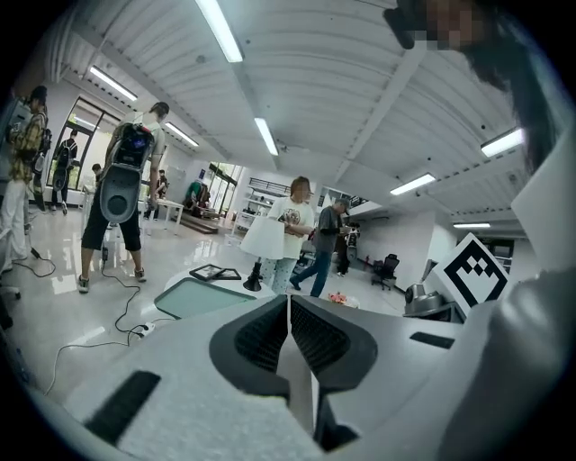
In terms of distance to the camera, which is greater: pixel (254, 142) or pixel (301, 239)?
pixel (254, 142)
Depth to the tray seen at (202, 295), please. Round it. Don't guess: give N/A if it isn't shown.
0.4 meters
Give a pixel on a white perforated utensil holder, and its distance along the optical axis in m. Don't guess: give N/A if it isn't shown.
N/A
